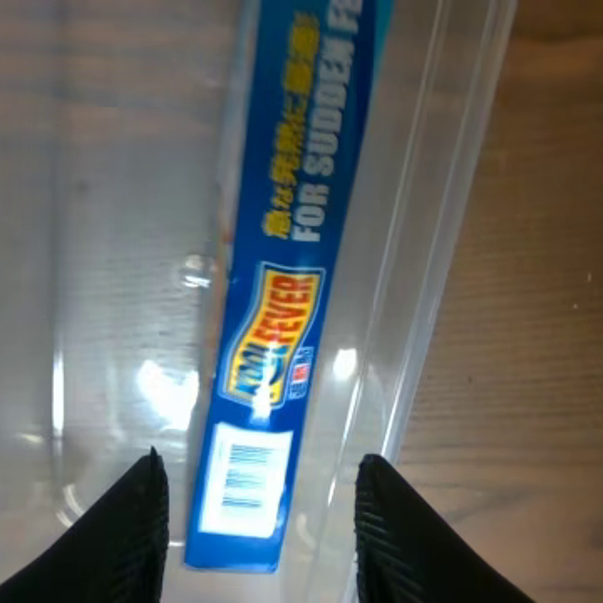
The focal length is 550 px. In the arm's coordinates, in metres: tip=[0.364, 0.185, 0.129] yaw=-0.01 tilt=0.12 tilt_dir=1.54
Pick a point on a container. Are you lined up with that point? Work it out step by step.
Container: pixel (44, 109)
Going straight down, the gripper lands at: (262, 279)
Gap right in the picture ≈ -0.084 m
Gap up in the picture ≈ 0.068 m
Picture right, in the arm's axes = (cos(yaw), sin(yaw)) = (cos(-0.01), sin(-0.01)) = (1.000, -0.010)
Picture up, in the arm's axes = (-sin(yaw), cos(yaw)) = (0.010, 1.000)
Move = gap right × picture right + gap up × picture up = -0.084 × (1.000, -0.010) + 0.068 × (0.010, 1.000) = (-0.083, 0.069) m
New position = tip + move = (0.364, 0.185) + (-0.083, 0.069) = (0.281, 0.254) m
Distance to move = √((-0.083)² + 0.069²) = 0.108 m
Lined up (within 0.02 m)? 0.108 ≥ 0.02, so no
